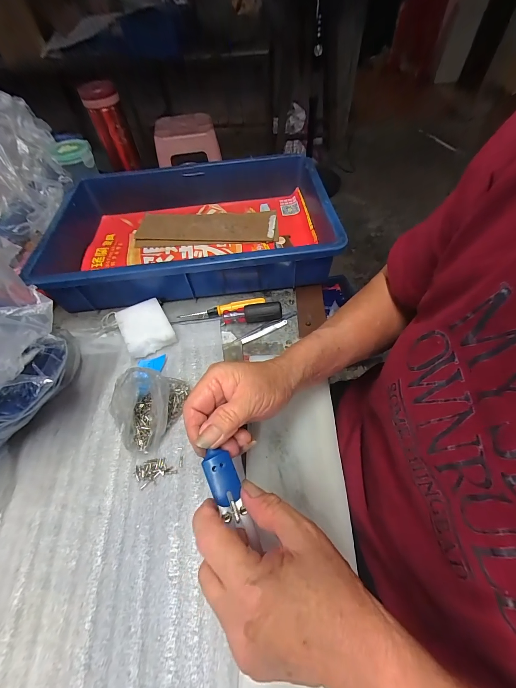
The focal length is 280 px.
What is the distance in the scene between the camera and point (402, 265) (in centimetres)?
28.3

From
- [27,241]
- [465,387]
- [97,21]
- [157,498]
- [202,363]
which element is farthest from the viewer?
[97,21]

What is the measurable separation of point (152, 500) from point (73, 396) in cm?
16.1

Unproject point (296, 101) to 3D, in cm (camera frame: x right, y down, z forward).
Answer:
(24.4, -155.0, 182.1)

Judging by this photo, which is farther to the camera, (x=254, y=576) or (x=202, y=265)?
(x=202, y=265)

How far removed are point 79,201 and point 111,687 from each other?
0.662 m

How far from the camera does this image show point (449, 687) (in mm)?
136

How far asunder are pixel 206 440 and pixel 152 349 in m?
0.194

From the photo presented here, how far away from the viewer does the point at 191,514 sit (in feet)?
0.868

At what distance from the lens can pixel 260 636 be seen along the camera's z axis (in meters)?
0.139

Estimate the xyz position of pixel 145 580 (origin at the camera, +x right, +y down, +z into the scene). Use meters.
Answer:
(-0.094, 0.197, 0.237)

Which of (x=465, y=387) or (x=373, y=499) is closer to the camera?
(x=465, y=387)

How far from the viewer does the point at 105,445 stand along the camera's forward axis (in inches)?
12.03

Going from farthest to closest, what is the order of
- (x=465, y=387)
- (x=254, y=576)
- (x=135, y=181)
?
(x=135, y=181) > (x=465, y=387) > (x=254, y=576)

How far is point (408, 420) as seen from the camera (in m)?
0.209

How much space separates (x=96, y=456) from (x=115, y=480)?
0.036 metres

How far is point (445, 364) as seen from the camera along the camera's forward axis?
0.187 m

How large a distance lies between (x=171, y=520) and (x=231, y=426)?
0.127 metres

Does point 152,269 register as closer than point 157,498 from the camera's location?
No

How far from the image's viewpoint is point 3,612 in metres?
0.230

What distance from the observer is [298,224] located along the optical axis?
536mm

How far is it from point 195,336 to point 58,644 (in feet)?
0.979

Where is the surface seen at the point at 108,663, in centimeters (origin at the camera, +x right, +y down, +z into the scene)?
(-11.1, 23.7, 21.1)
